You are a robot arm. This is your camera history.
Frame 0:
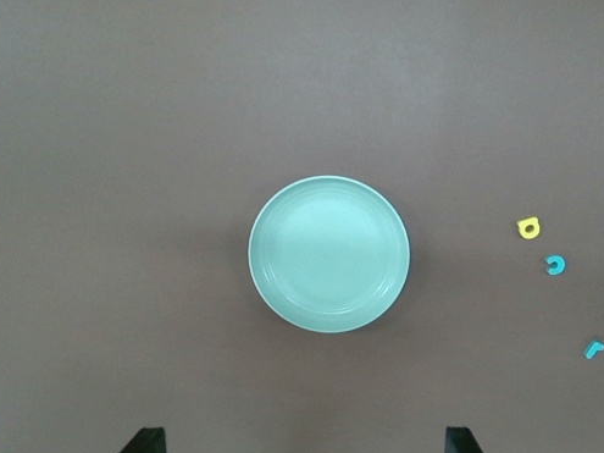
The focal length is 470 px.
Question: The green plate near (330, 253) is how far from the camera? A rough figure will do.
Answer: About 60 cm.

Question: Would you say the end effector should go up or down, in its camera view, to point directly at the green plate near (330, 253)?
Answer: That's a move up.

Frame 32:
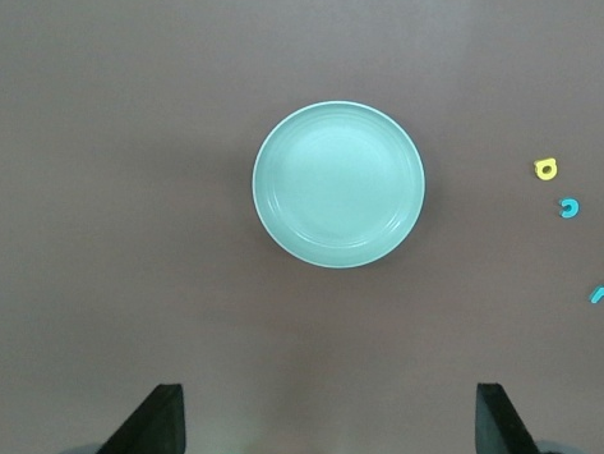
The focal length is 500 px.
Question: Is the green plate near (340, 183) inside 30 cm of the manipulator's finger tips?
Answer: no

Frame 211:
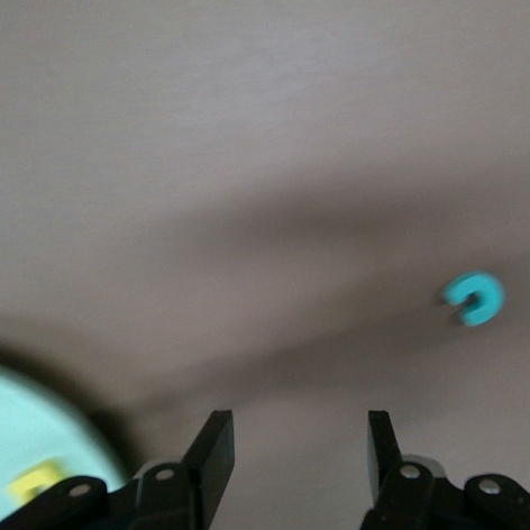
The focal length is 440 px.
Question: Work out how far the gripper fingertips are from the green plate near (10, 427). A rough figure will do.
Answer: That's about 16 cm.

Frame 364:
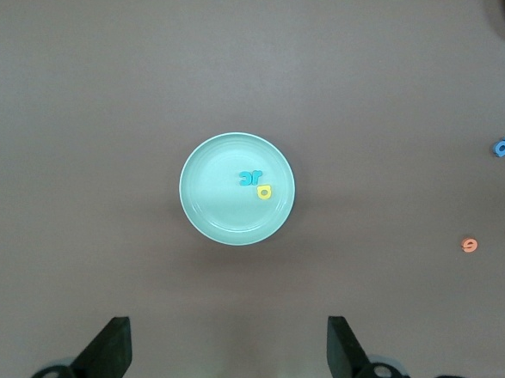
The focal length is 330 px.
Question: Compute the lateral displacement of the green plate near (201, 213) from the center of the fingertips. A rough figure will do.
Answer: I'd say 8 cm left.

